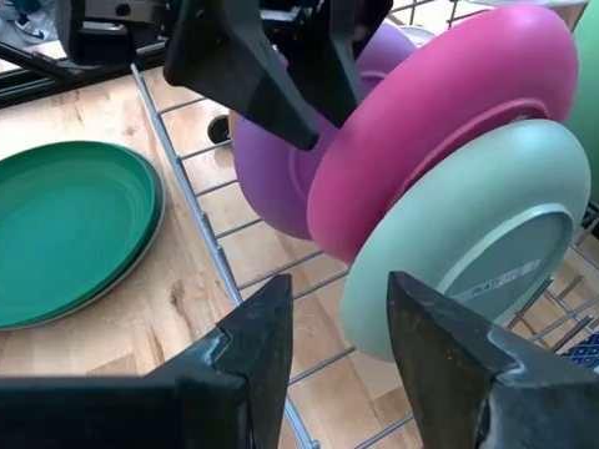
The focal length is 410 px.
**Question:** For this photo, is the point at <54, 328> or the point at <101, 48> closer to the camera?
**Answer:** point at <101, 48>

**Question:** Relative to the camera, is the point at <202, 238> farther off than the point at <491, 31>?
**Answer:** Yes

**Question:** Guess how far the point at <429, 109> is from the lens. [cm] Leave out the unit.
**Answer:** 16.6

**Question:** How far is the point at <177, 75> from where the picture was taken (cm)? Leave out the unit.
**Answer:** 19.5

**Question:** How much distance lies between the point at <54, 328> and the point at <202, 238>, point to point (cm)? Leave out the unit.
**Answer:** 16.9

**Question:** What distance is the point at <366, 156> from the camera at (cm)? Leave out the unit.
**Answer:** 18.3

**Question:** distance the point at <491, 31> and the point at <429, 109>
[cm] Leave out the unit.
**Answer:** 3.8

